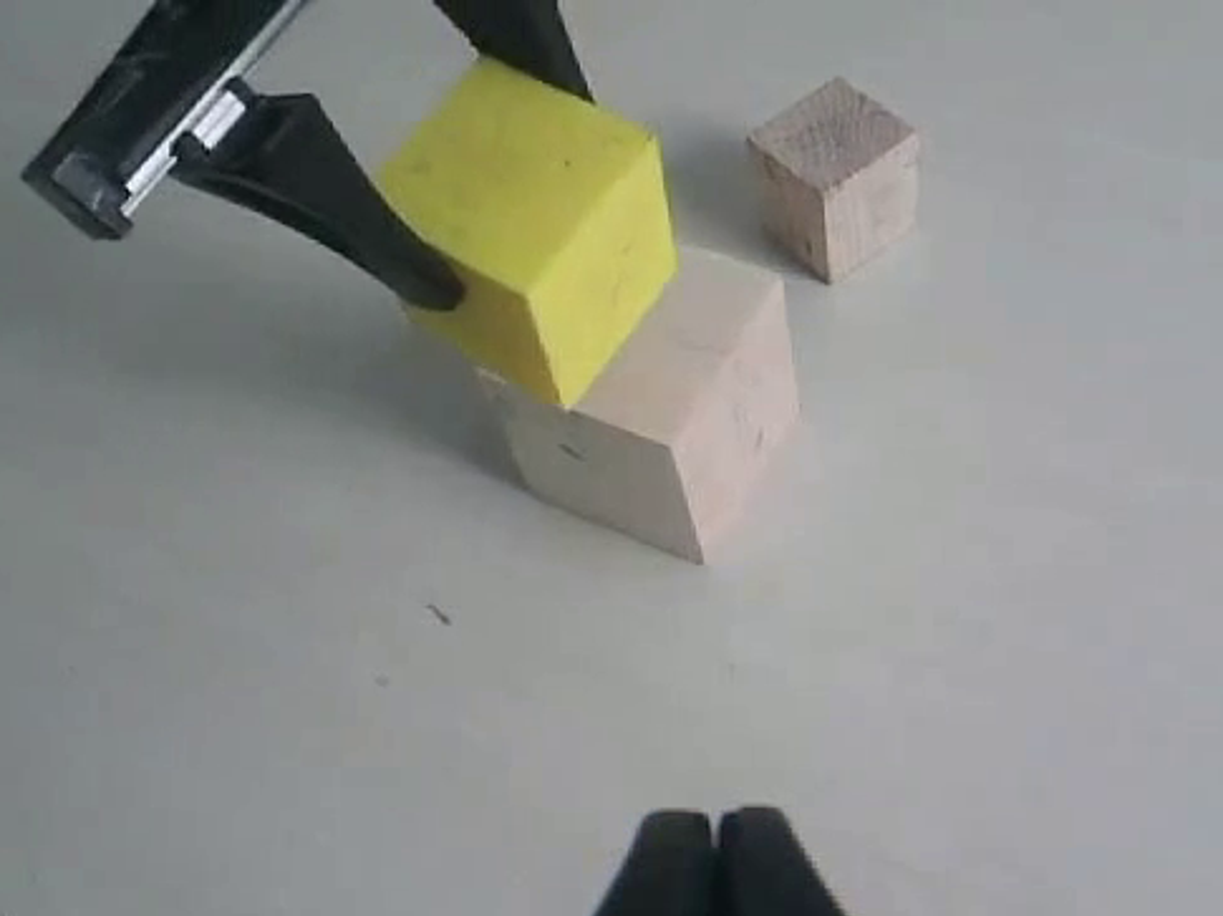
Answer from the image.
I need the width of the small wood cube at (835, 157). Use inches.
Somewhere near 2.8 in.
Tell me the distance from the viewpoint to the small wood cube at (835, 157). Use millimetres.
Close to 492 mm.
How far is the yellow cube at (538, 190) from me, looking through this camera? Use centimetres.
Approximately 33.8 cm.
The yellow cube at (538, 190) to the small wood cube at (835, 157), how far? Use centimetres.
About 19.1 cm, straight-line.
